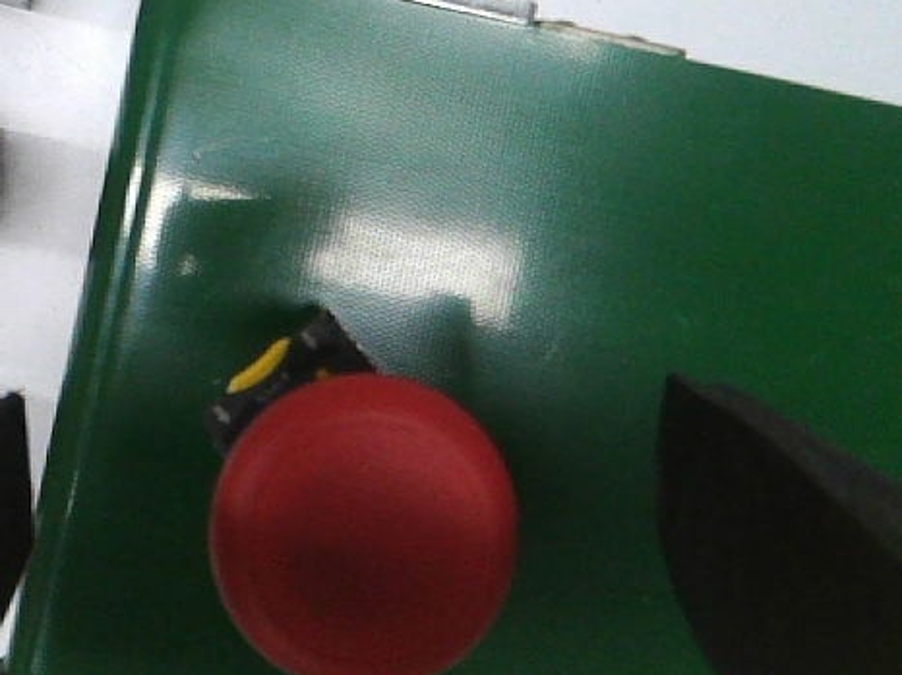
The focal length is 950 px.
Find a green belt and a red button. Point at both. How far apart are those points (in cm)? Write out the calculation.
Green belt: pixel (653, 258), depth ≈ 19.6 cm
Red button: pixel (362, 532), depth ≈ 11.8 cm
Difference across the image ≈ 6.9 cm
Depth difference = 19.6 - 11.8 = 7.8 cm
Total distance = sqrt(difference across the image^2 + depth difference^2) = sqrt(6.9^2 + 7.8^2) = 10.4 cm
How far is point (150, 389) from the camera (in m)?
0.188
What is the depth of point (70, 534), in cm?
18.7
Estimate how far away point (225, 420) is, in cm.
17.2
